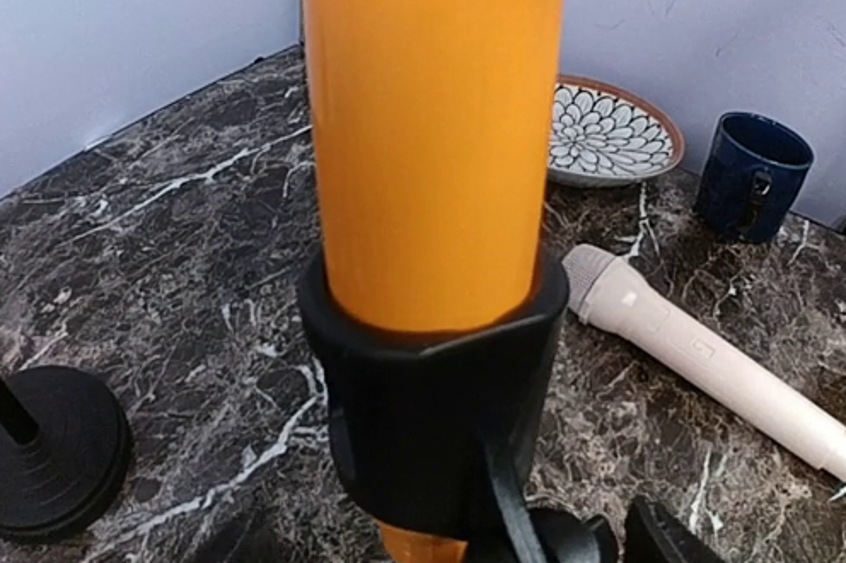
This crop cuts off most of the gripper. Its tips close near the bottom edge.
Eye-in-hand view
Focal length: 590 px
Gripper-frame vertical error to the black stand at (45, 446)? Go 11.6 centimeters down.
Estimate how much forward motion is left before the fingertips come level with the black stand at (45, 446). It's 11.5 centimeters.
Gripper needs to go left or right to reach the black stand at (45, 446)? Looks like left.
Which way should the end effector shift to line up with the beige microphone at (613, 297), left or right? Looks like right.
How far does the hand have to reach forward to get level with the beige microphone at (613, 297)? 23.7 centimeters more.
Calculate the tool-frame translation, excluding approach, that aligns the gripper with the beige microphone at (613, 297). Move 10.3 centimeters right and 9.0 centimeters down.
